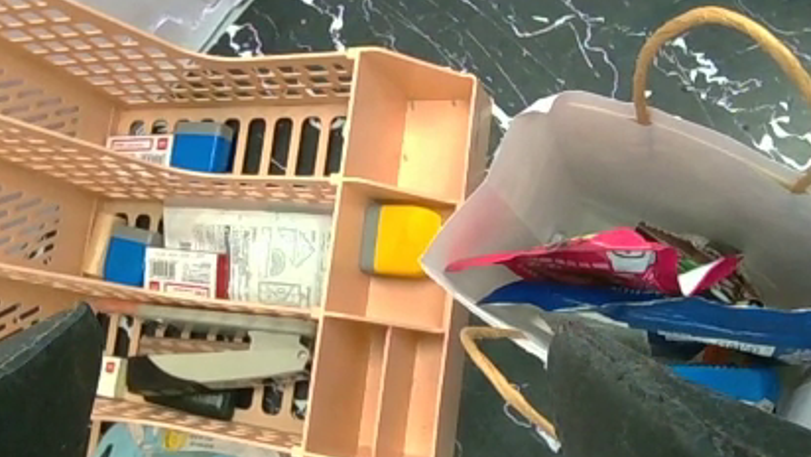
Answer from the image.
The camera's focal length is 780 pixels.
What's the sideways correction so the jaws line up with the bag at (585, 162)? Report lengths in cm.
I'd say 11.3 cm to the right.

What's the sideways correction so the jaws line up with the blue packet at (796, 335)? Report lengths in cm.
I'd say 15.7 cm to the right.

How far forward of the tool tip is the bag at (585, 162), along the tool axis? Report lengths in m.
It's 0.160 m.

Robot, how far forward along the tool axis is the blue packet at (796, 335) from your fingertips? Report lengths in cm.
5.7 cm along the approach axis.

